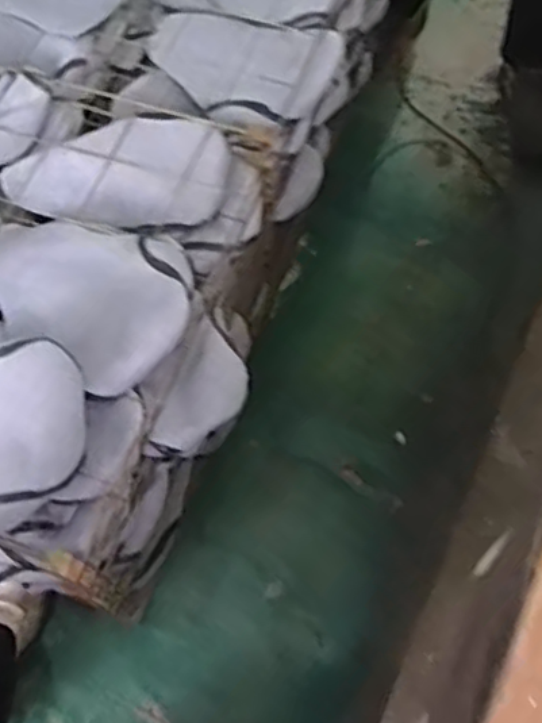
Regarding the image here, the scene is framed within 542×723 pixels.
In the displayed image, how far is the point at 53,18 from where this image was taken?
1134mm

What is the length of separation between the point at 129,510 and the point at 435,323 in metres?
0.772

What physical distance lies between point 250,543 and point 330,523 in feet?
0.457

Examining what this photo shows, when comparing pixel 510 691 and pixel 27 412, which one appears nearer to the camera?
pixel 510 691

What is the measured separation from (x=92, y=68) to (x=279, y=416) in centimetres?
64.4

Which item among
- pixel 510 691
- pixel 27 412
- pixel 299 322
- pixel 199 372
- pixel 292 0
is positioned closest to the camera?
pixel 510 691

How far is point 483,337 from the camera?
4.877ft

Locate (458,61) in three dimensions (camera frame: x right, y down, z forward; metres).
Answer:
(0.452, -0.724, 1.919)

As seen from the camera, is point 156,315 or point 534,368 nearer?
point 156,315

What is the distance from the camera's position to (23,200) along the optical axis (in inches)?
40.29

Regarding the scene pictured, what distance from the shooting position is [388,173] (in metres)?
1.676

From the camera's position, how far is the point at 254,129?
109.6 cm

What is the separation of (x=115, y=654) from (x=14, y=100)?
0.862m

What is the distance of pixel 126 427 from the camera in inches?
34.77

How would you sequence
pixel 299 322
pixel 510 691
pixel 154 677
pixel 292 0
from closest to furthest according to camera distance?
pixel 510 691 < pixel 292 0 < pixel 154 677 < pixel 299 322

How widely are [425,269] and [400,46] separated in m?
0.504

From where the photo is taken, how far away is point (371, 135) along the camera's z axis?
67.51 inches

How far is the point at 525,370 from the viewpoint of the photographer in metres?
1.306

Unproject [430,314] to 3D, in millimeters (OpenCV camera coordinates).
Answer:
(300, -89, 1500)

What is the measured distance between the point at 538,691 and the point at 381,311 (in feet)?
3.202

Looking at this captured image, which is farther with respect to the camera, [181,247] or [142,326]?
[181,247]

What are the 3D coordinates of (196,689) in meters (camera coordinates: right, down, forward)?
(-0.118, 0.519, 1.248)

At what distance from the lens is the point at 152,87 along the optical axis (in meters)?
1.138
